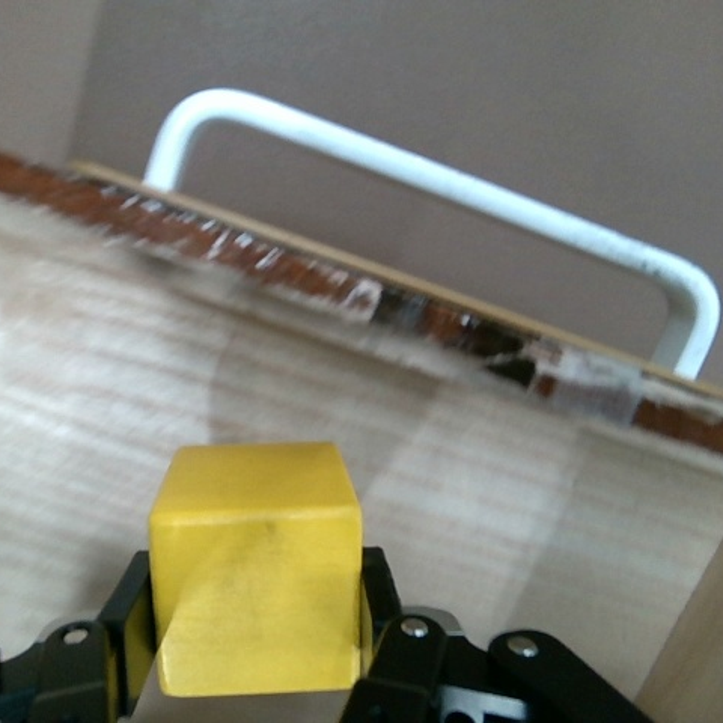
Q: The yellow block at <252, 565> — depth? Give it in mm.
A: It's roughly 135 millimeters from the lens.
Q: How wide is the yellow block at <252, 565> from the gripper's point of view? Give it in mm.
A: Looks like 49 millimeters.
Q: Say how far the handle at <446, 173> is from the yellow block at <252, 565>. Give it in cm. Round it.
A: Approximately 11 centimeters.
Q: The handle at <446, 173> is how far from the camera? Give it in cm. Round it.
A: The camera is 15 centimeters from the handle at <446, 173>.
